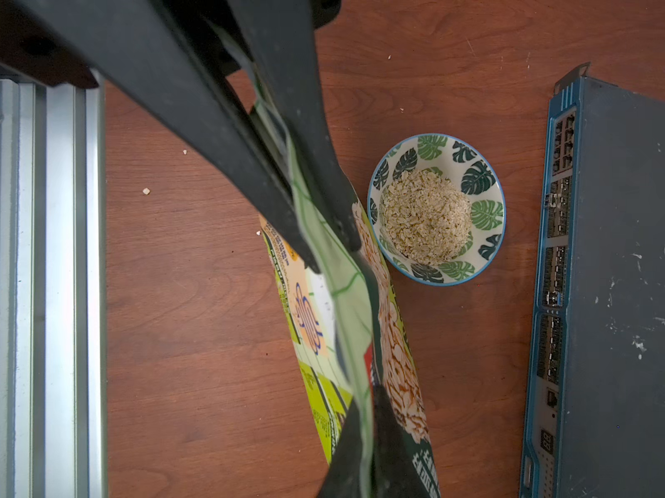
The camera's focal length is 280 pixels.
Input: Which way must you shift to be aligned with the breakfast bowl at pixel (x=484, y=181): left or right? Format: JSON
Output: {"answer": "right"}
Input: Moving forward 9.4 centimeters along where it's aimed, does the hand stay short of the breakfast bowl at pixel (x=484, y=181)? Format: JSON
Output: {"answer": true}
